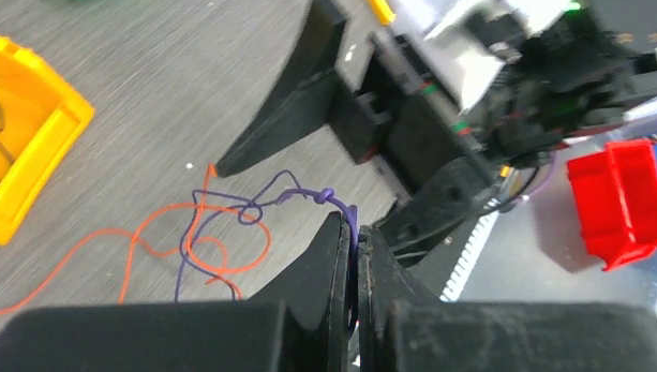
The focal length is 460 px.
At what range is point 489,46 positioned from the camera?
17.1 centimetres

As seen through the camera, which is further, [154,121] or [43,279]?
[154,121]

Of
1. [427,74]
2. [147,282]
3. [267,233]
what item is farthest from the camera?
[267,233]

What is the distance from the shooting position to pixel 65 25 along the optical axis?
41.6 cm

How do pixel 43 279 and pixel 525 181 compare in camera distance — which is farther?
pixel 525 181

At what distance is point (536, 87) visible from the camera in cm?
25.3

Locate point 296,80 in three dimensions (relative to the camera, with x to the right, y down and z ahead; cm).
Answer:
(-1.7, -5.7, 24.9)

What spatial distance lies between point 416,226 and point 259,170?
0.917 ft

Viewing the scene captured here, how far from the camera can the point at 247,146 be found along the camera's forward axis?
0.875 ft

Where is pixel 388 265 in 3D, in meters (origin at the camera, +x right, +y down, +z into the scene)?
(0.013, 0.017, 0.098)

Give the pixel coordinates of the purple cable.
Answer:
(273, 198)

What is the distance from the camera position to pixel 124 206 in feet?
1.351

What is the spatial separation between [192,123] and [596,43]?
35.5cm

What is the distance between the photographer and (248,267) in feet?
1.475

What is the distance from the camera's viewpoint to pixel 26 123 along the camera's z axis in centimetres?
38.8

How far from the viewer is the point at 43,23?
408 millimetres

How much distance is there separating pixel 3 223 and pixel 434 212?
1.001 feet

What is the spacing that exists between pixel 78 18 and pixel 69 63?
0.044 m
